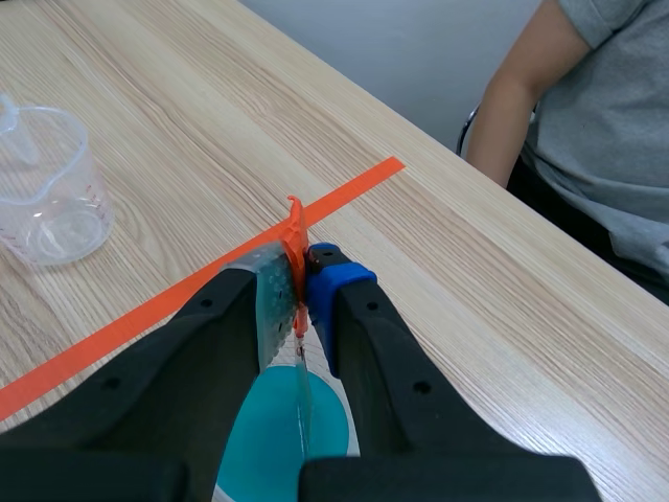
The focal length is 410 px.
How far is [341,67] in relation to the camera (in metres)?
0.876

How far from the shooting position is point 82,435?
5.4 cm

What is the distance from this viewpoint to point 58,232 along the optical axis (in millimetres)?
278

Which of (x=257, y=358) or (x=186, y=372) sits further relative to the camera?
(x=257, y=358)

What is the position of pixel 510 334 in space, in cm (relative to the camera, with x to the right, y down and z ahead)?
(13.9, 7.0, 33.3)

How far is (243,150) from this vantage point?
417 millimetres

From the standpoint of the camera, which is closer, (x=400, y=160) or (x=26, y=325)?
(x=26, y=325)

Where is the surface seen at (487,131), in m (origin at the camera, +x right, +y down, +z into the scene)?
(0.228, -0.183, 0.633)

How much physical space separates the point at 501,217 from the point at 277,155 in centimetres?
23.5

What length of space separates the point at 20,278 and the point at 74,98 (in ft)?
0.736

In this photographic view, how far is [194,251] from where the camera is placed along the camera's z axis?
1.109 ft

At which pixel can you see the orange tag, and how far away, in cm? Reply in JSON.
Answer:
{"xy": [297, 246], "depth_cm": 12.1}

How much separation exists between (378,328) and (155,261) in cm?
29.2

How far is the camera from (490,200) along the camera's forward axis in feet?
1.387

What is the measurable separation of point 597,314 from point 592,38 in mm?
400

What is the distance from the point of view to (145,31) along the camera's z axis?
1.707 feet

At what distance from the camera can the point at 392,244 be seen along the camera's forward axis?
371 mm

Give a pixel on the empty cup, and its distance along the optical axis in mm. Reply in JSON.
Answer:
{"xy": [47, 188], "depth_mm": 246}
